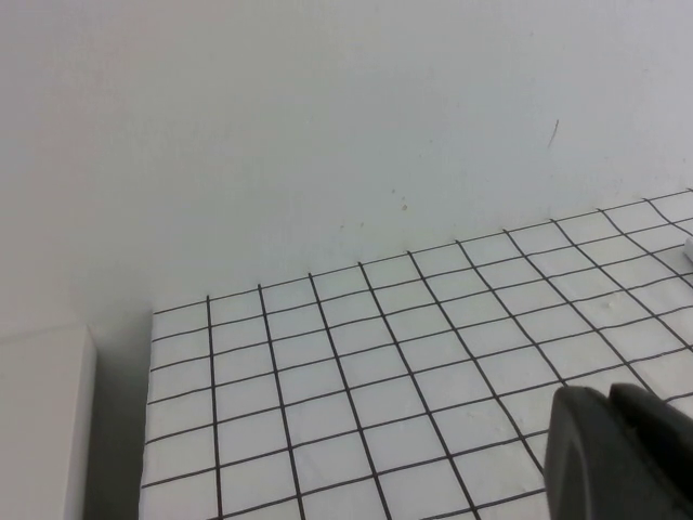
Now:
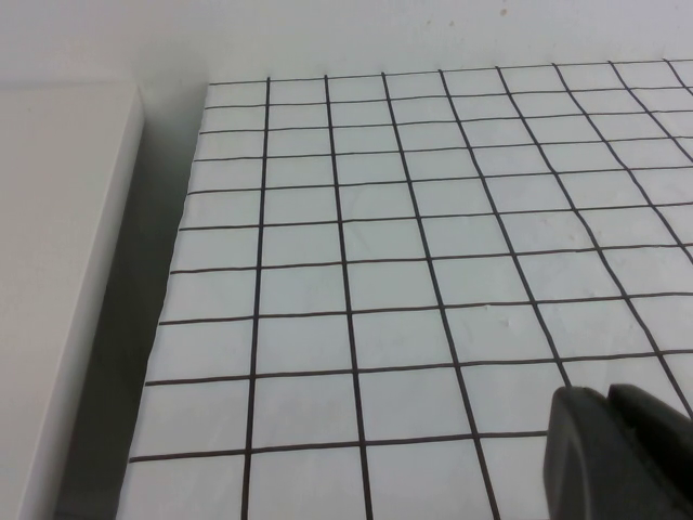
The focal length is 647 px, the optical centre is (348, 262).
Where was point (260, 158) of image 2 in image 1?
[209, 388]
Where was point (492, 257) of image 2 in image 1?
[430, 463]
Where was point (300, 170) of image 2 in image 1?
[247, 395]
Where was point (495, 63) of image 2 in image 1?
[407, 248]
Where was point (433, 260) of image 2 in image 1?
[379, 476]
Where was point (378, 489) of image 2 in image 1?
out of view
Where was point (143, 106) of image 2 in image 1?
[94, 341]
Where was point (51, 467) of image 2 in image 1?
out of view
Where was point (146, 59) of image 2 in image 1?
[91, 302]
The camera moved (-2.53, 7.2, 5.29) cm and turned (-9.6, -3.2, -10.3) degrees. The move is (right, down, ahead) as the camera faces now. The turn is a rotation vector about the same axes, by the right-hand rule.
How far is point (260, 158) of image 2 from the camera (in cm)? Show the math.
Match in image 1: (209, 388)
Lens distortion: small
Without the rotation = (209, 388) rotated by (9.6, 3.2, 10.3) degrees = (238, 255)
Shift in y = 255 - 158 = 97 px
Pixels from centre = 255 - 262 = -7 px
Depth = (focal length * move down - pixels from centre * move ahead) / shift = (647 * 7.2 - (-7) * 5.29) / 97 = (4658.4 - (-37.03)) / 97 = 4695.43 / 97 = 48.4 cm
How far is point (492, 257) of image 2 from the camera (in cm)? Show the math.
Match in image 1: (430, 463)
Lens distortion: small
Without the rotation = (430, 463) rotated by (9.6, 3.2, 10.3) degrees = (436, 365)
Shift in y = 365 - 257 = 108 px
Pixels from centre = 365 - 262 = 103 px
Depth = (focal length * move down - pixels from centre * move ahead) / shift = (647 * 7.2 - 103 * 5.29) / 108 = (4658.4 - 544.87) / 108 = 4113.53 / 108 = 38.1 cm
